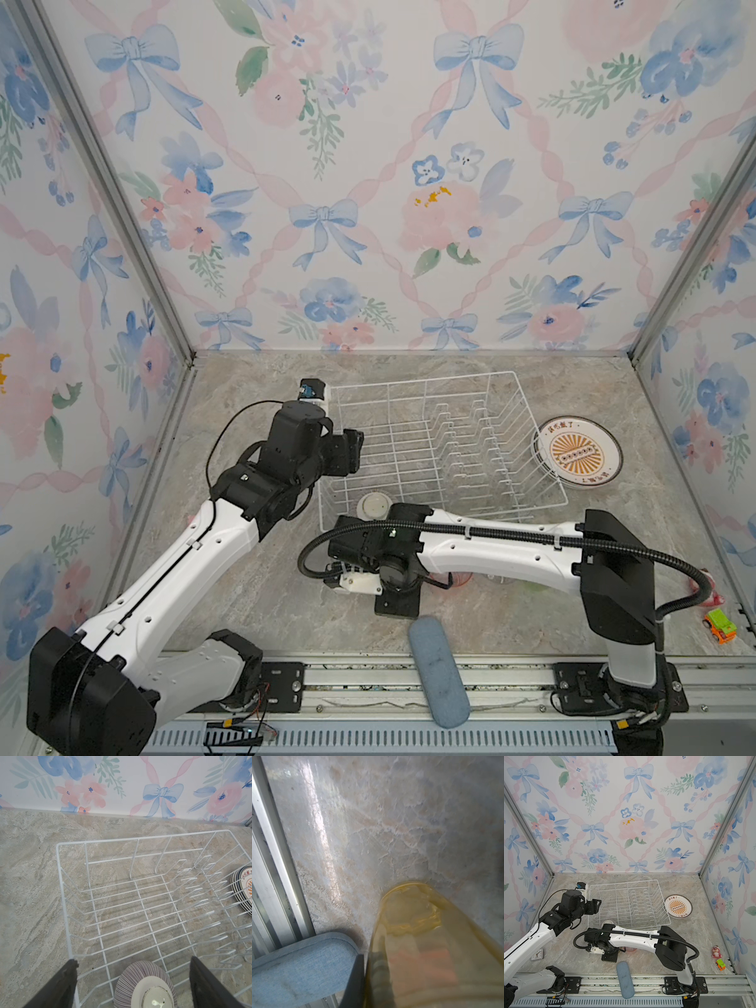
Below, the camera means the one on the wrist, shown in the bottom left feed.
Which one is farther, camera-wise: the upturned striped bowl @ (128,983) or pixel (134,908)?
The more distant is pixel (134,908).
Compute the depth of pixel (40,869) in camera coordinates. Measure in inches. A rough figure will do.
It's roughly 14 inches from the lens.
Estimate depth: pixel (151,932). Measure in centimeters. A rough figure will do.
Maybe 33 centimeters.
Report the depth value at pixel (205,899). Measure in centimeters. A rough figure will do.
Somewhere near 41 centimeters.
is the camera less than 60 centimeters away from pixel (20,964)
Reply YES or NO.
YES
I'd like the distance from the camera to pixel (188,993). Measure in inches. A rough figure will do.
It's roughly 11 inches from the lens.
